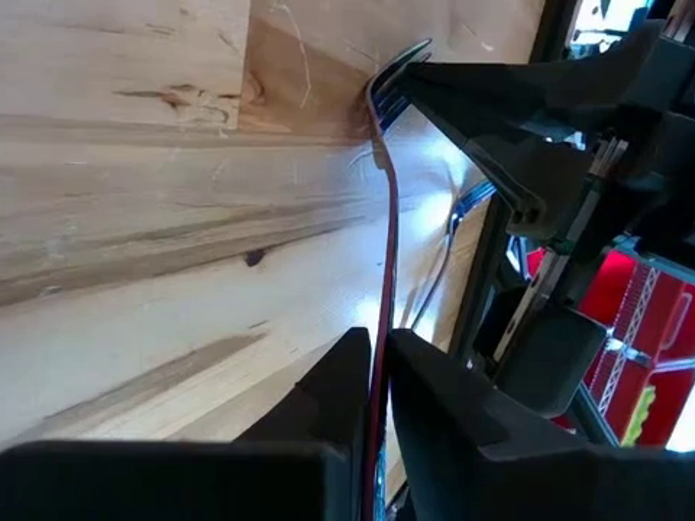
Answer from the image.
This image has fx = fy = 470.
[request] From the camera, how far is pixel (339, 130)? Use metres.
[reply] Pixel (339, 130) lies at roughly 0.163 metres from the camera.
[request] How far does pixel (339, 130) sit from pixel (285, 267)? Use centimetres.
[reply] From pixel (285, 267) to pixel (339, 130) it is 5.1 centimetres.
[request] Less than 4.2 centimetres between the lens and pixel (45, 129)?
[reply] no
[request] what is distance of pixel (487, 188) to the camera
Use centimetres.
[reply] The z-distance from the camera to pixel (487, 188) is 32.5 centimetres.
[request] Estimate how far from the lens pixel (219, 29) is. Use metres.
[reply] From the viewpoint of this photo, pixel (219, 29) is 0.106 metres away.
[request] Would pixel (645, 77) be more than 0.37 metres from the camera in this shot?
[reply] no
